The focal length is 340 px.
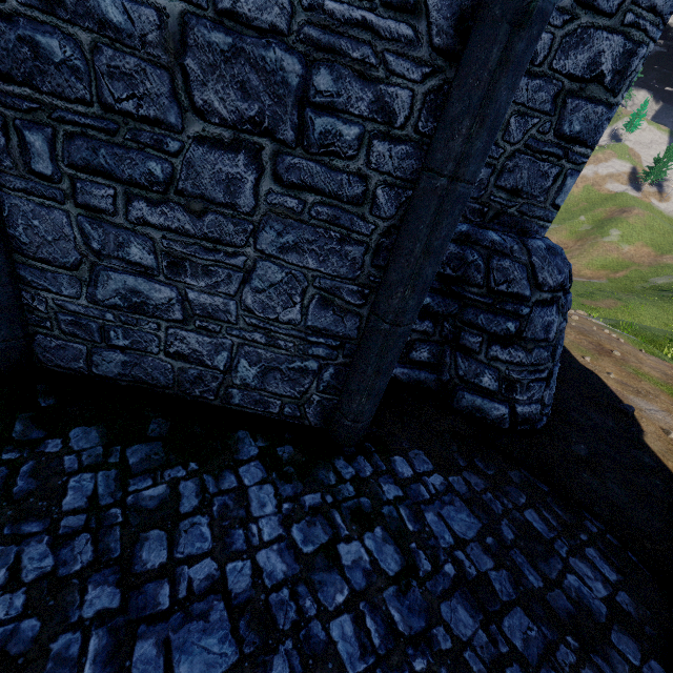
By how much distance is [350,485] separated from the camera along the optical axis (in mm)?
3826

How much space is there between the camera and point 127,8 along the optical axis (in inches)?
93.0

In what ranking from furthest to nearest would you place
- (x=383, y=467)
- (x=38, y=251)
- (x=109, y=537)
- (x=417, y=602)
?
(x=383, y=467), (x=38, y=251), (x=417, y=602), (x=109, y=537)

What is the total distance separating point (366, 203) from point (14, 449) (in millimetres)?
3933

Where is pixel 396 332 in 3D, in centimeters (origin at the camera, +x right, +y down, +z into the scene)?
(60, -4, 334)

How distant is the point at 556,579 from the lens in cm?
352

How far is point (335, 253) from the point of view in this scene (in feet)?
10.5

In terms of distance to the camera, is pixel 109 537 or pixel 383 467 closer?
pixel 109 537

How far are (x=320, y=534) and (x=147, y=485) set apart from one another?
5.66 ft

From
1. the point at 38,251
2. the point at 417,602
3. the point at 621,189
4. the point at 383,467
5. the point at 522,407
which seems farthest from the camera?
the point at 621,189

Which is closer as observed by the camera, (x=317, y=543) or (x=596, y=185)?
(x=317, y=543)

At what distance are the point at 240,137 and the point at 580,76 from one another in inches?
182

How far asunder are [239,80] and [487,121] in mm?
1872

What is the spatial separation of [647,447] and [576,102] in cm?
591

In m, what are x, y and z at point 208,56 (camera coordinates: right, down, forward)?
(-0.94, -2.07, 2.48)

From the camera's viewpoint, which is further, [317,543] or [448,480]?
[448,480]

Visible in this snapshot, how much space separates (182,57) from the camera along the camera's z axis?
2488 millimetres

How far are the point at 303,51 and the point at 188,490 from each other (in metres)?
3.87

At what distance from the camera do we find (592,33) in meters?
4.16

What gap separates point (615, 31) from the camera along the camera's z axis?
4.14 m

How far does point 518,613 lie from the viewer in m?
3.14

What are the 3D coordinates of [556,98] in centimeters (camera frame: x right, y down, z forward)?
(294, -318, 449)

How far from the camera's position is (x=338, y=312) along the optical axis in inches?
138
